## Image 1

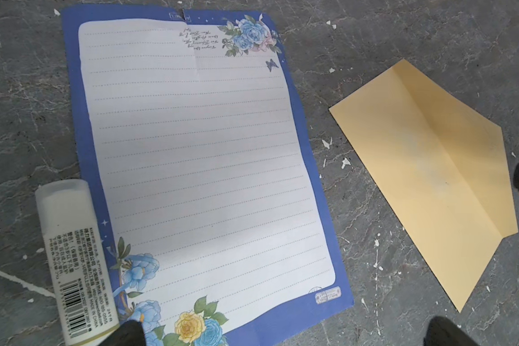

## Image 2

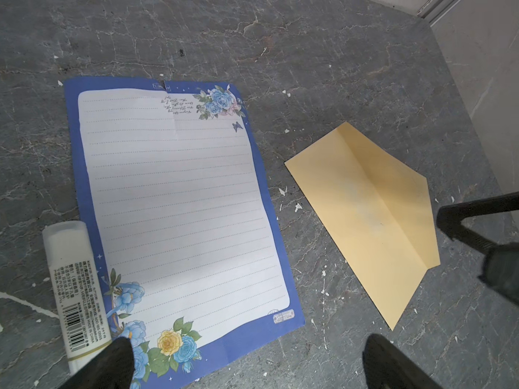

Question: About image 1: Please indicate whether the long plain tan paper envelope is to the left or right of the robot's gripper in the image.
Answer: right

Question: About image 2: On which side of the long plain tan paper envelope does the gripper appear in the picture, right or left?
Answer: left

